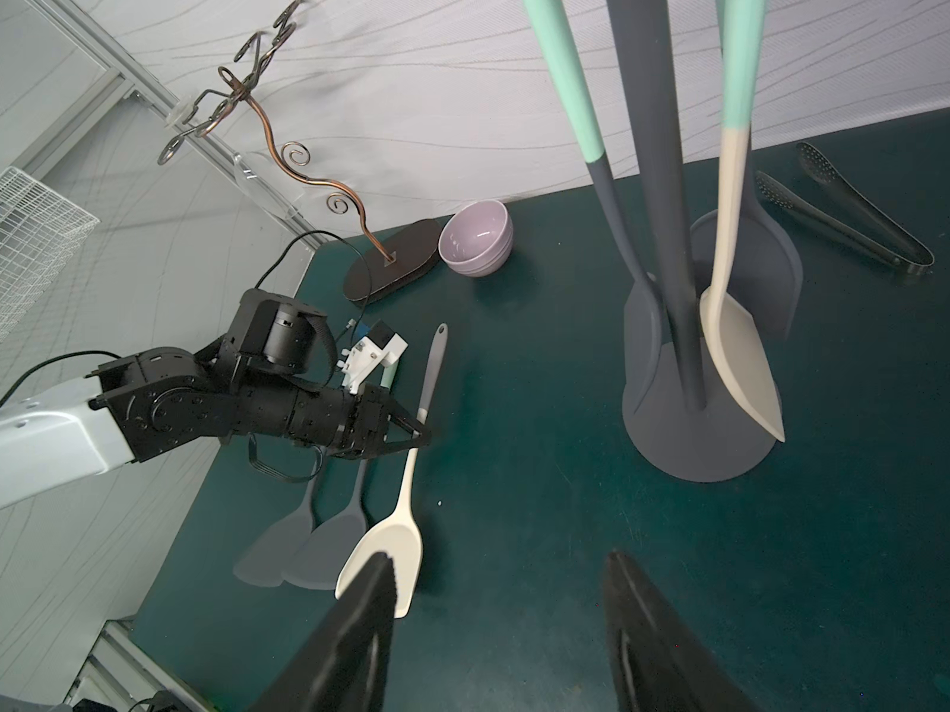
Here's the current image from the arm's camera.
fingers to the spatula seen at [393, 537] how far -> 415 mm
